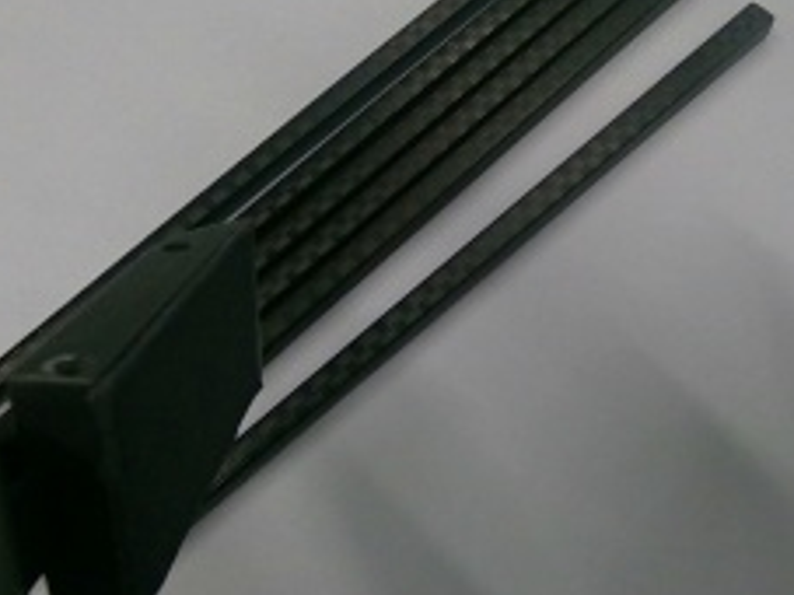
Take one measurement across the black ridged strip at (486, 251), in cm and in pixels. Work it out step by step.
Actual span ≈ 13.2 cm
Endpoints: (219, 479), (768, 12)
Apparent span = √((768 − 219)² + (479 − 12)²) = 721 px
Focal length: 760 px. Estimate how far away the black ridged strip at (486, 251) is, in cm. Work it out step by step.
Distance from the camera = focal length × actual span / apparent span = 760 × 13.2 / 721 = 13.9 cm
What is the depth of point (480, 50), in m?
0.149
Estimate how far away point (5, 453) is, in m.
0.061
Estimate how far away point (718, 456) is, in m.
0.116
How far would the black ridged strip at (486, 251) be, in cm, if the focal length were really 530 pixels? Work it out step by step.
Distance from the camera = focal length × actual span / apparent span = 530 × 13.2 / 721 = 9.7 cm
